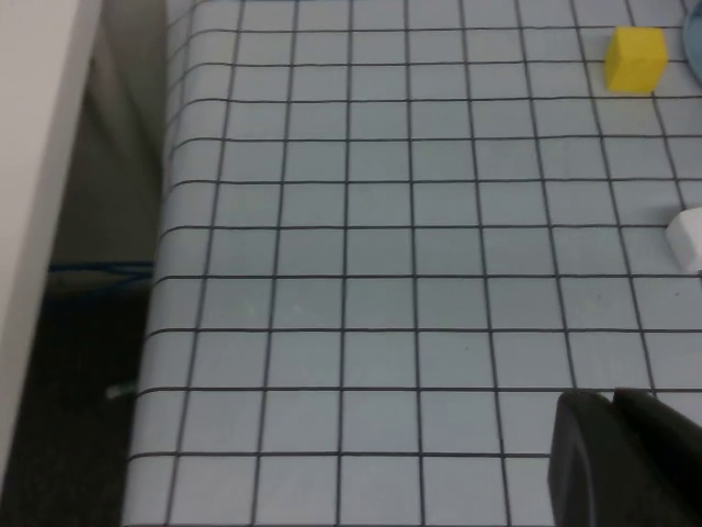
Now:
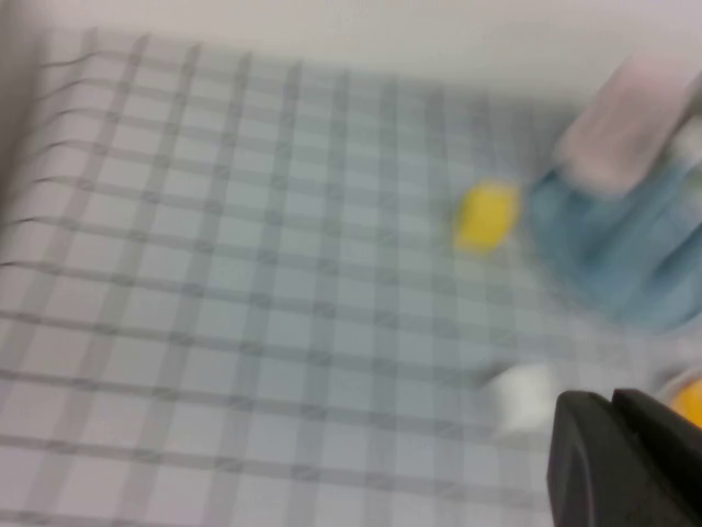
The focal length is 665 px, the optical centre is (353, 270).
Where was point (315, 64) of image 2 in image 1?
out of view
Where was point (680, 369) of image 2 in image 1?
out of view
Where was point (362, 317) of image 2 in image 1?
[508, 190]
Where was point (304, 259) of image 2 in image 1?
[442, 140]
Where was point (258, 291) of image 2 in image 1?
[402, 179]
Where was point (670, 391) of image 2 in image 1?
out of view
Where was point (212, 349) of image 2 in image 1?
[367, 240]
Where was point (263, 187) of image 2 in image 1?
[392, 73]
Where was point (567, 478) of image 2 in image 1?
on the gripper
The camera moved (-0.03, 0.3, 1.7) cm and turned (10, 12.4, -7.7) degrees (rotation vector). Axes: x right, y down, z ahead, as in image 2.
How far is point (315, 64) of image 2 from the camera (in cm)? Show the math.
In image 1: out of view, so can't triangulate
Depth: about 74.5 cm
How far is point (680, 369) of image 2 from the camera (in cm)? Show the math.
In image 1: out of view, so can't triangulate
Depth: about 61.8 cm
